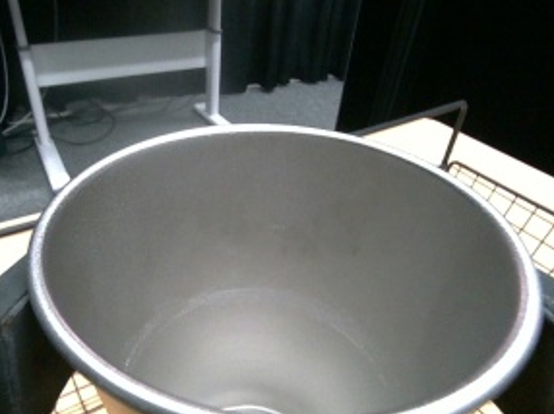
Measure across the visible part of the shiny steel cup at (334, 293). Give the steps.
Physical size: about 7.1 cm
Opposite edges: (34, 296), (539, 291)
Size in the image = sqrt((539 - 34)^2 + (296 - 291)^2) = 505 px
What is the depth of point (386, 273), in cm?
9.2
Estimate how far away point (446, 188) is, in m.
0.077
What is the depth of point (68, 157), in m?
1.591
